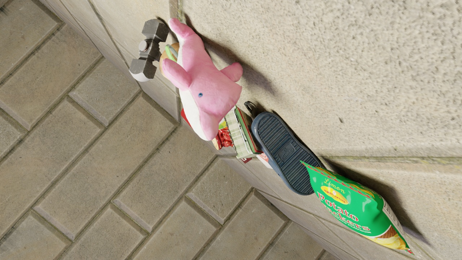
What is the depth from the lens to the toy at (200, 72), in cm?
64.0
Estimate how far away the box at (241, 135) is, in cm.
83.7
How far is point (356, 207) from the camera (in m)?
0.692
